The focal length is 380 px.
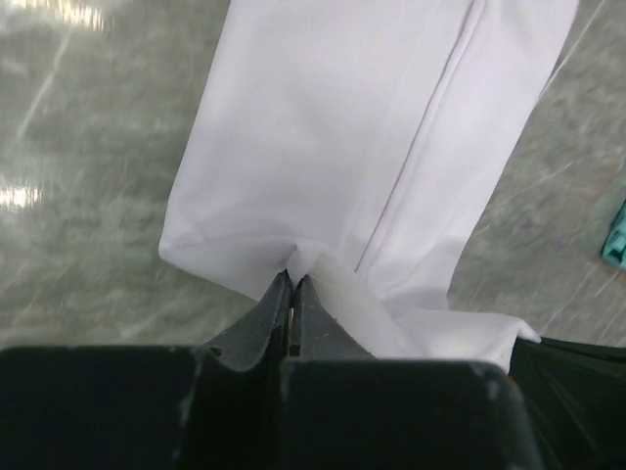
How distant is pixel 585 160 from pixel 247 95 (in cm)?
32.3

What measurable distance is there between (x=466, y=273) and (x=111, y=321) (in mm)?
268

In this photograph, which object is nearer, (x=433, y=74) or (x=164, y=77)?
(x=164, y=77)

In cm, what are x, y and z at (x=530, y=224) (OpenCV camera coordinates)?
(19.8, -1.2, 34.3)

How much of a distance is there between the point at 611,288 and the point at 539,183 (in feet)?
0.763

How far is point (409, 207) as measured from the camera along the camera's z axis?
0.878 feet

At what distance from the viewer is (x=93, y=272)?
0.638 ft

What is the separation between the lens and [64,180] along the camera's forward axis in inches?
6.92

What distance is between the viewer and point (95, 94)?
6.71 inches

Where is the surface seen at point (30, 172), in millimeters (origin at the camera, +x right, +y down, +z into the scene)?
(-126, -29, 169)

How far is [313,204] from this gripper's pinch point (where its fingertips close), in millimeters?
93

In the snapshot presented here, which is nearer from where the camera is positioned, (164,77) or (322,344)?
(322,344)

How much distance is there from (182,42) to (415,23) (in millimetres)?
138

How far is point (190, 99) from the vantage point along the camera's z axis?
188 mm

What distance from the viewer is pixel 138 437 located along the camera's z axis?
2.9 centimetres

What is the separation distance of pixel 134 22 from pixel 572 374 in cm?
27.6

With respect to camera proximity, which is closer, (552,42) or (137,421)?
(137,421)

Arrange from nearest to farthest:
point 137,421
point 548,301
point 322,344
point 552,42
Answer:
point 137,421 < point 322,344 < point 552,42 < point 548,301

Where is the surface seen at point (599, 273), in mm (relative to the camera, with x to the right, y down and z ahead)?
(327, 41, 430)

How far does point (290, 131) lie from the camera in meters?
0.215

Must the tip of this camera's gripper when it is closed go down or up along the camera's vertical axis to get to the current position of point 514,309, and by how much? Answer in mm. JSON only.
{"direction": "down", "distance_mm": 54}

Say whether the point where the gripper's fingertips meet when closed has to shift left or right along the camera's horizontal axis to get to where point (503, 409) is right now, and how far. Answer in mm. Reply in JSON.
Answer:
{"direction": "right", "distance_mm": 21}

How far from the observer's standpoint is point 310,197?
0.231 m

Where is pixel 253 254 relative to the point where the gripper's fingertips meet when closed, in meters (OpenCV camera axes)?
(-0.027, -0.008, 0.069)

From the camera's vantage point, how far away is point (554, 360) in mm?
205

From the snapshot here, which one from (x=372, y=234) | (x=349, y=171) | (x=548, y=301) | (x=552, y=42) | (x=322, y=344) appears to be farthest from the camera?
(x=548, y=301)

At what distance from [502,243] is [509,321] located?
125 millimetres
